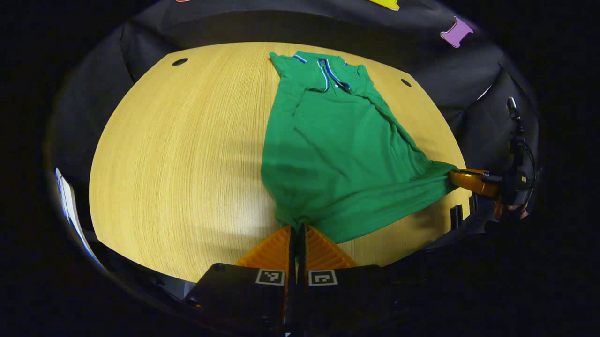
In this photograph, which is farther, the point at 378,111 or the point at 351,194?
the point at 378,111

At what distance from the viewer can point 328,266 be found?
0.070 meters

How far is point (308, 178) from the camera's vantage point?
0.176 metres

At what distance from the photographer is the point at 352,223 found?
158 millimetres

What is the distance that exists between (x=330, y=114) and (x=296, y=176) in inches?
5.10

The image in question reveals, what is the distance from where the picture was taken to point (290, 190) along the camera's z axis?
0.168 m

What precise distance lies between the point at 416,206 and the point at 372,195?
0.091 m

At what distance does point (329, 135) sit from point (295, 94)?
101 millimetres

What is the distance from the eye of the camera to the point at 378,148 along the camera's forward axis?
0.211 meters

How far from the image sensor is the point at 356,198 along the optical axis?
0.169m

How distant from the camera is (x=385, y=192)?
0.587 ft

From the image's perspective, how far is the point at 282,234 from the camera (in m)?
0.114

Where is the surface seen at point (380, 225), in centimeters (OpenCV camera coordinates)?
(10.5, 8.2, 16.3)

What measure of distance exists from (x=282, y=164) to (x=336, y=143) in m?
0.082

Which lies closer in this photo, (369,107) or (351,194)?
(351,194)

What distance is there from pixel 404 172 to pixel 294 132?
188mm

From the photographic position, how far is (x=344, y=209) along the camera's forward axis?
6.38 inches

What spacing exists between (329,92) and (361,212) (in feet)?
0.755

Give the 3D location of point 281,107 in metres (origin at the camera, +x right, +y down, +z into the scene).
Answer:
(-0.029, -0.108, 0.210)

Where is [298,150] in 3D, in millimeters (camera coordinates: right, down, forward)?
(-2, -28, 189)
